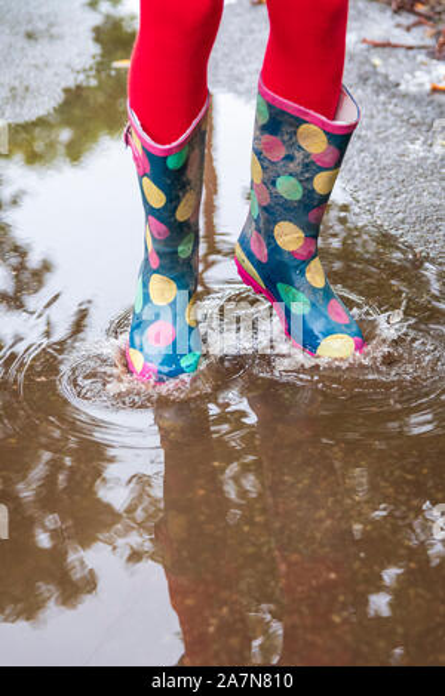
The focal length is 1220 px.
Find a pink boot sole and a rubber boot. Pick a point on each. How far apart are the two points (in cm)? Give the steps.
Pink boot sole: pixel (276, 307), depth ~ 139.9 cm
Rubber boot: pixel (166, 253), depth ~ 130.9 cm
Gap in the image plane ~ 13.3 cm
Depth gap = 139.9 - 130.9 = 9.0 cm
Distance = sqrt(gap in the image plane**2 + depth gap**2) = sqrt(13.3**2 + 9.0**2) = 16.1 cm
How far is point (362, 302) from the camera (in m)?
1.434
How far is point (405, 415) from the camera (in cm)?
124.8
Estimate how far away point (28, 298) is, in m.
1.444
